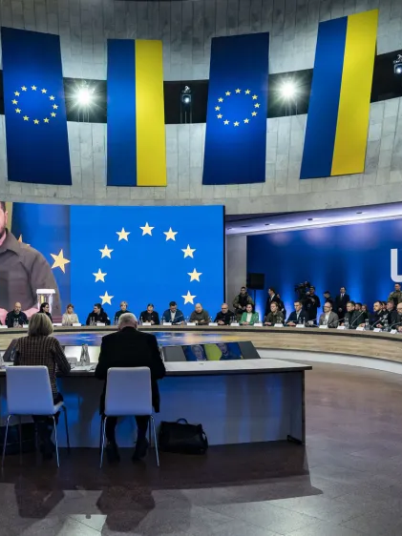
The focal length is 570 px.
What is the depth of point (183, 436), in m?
4.47
